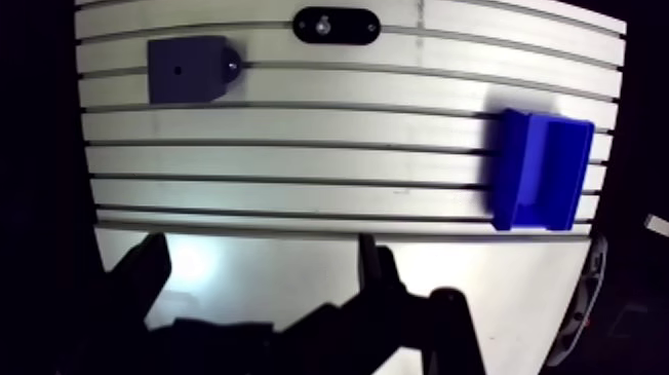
Where along the depth axis is the spot at column 377, row 50, counting from the camera? Answer: 460 mm
what depth is the spot at column 339, row 99 at Answer: 480 mm
Depth reading at the spot at column 111, row 183? Answer: 516 mm
